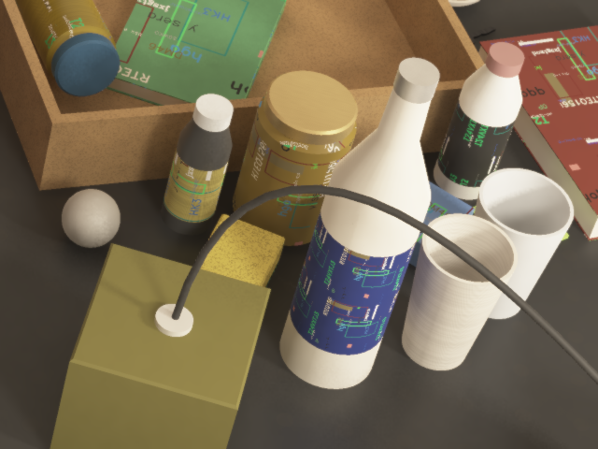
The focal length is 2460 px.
Question: Find the depth of the cup at 454,290. Report lengths in m.
Answer: 1.89 m

Question: If you stretched a string from the bottle at 363,243 straight to the cup at 454,290, how long would it be? Report lengths in m.
Answer: 0.11 m

Question: Tell me how far into the scene the bottle at 363,243 sits, measured from the camera. Report lengths in m.
Answer: 1.82 m

Question: Distance from pixel 535,203 to pixel 399,211? Report lengths in m.
Answer: 0.33 m

Question: Find the distance between pixel 343,33 and the camera. Report lengths in m.
Answer: 2.24 m

Question: How far is pixel 494,441 from me, looking through this camera? Report lengths in m.
Answer: 1.93 m

